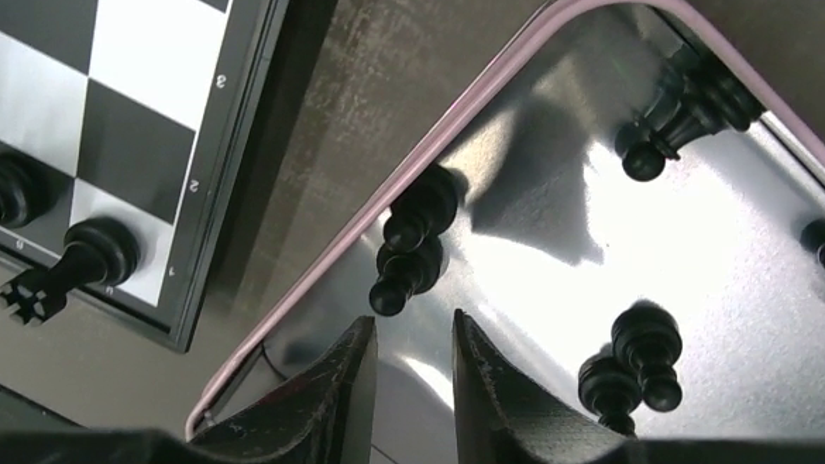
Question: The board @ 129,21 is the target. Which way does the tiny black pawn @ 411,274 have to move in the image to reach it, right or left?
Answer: left

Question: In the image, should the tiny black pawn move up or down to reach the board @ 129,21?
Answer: up

